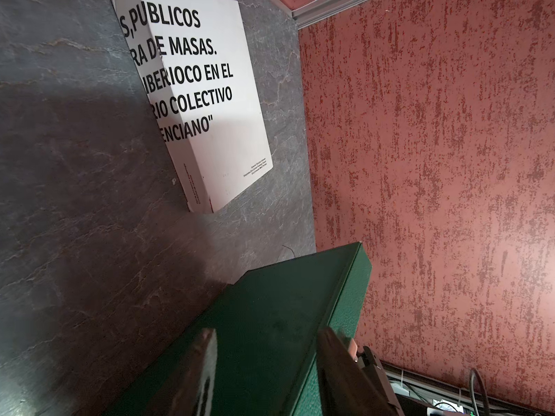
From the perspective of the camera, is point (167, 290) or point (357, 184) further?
point (357, 184)

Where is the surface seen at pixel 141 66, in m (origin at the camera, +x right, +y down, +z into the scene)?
(-0.140, -0.137, 0.232)

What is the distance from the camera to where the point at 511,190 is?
1.781 ft

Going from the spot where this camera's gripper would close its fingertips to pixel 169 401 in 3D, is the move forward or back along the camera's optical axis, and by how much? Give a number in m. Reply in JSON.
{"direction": "back", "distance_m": 0.036}

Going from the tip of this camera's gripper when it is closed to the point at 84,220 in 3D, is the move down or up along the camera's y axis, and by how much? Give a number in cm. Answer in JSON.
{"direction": "up", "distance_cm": 4.0}

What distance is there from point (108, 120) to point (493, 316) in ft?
2.926

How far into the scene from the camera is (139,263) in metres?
0.243

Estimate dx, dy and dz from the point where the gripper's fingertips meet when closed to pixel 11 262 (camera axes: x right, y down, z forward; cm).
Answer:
(-18.9, -1.3, 6.4)

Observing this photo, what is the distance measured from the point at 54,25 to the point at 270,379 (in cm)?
29.7

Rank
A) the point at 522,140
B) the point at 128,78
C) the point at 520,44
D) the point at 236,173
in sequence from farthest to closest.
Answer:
the point at 522,140, the point at 520,44, the point at 236,173, the point at 128,78

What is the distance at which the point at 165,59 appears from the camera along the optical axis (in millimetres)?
220

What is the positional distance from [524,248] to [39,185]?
33.39 inches

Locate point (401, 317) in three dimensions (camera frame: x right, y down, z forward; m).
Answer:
(0.379, 0.316, 0.746)

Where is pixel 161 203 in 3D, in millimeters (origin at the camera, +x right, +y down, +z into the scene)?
(-136, -5, 266)

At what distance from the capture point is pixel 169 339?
0.912 feet

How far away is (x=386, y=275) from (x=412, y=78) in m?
0.504

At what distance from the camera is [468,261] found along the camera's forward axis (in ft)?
2.035

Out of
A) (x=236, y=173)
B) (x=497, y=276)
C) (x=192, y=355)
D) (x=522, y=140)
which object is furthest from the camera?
(x=497, y=276)

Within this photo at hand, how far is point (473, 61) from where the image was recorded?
511 millimetres

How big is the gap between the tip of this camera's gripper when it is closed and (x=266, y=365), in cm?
7.8

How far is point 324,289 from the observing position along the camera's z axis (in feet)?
0.666

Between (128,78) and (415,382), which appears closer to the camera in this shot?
(128,78)

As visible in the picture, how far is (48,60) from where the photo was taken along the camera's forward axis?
17.6 centimetres

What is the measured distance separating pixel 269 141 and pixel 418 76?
0.387 meters

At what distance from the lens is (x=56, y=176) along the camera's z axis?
181mm

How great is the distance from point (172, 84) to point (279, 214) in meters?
0.336

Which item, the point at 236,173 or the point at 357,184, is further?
the point at 357,184
